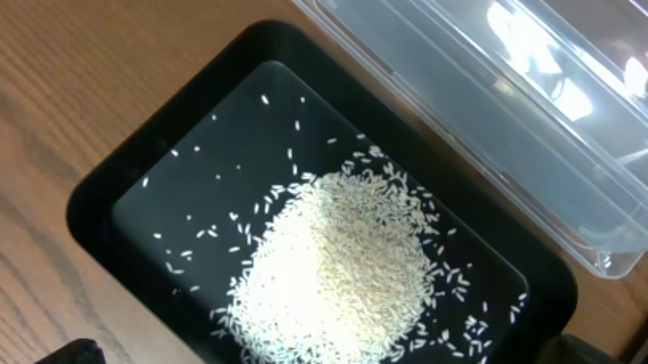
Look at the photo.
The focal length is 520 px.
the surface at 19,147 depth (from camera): 336 mm
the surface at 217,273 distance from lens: 331 mm
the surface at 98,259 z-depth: 320 mm
